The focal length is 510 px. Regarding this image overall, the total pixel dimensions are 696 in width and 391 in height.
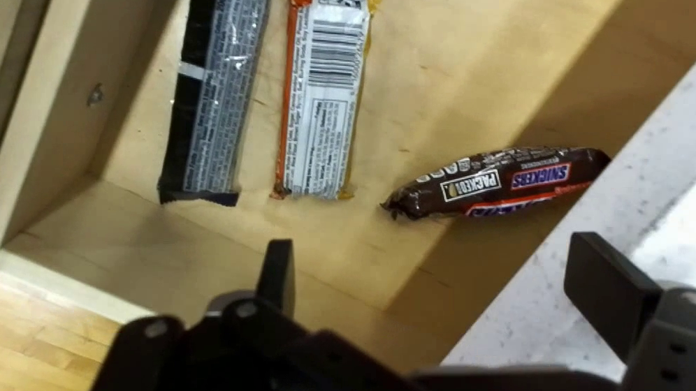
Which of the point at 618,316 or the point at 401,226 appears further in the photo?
the point at 401,226

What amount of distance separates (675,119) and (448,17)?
0.136 m

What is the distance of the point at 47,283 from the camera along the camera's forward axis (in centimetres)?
22.1

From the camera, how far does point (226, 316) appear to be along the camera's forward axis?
11.0 cm

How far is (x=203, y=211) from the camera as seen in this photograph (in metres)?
0.309

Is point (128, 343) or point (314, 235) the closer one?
point (128, 343)

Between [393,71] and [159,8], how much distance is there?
126 millimetres

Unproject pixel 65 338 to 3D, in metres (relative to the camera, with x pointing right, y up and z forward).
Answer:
(-0.676, -0.343, 1.202)

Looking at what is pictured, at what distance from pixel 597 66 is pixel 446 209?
11.4cm

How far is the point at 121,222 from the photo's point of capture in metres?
0.274

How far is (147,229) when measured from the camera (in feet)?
0.923

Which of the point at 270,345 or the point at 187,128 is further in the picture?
the point at 187,128

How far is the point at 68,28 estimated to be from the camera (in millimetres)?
178

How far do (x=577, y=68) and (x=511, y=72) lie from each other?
0.036m

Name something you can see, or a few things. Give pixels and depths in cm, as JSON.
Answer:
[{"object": "wood floor", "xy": [24, 358], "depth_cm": 122.0}, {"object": "open wooden drawer", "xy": [444, 58], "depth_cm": 27.8}]

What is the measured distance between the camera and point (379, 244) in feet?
1.065

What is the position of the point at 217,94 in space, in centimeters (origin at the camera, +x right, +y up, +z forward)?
(-6.7, 5.2, 26.1)

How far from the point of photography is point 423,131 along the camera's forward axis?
295mm
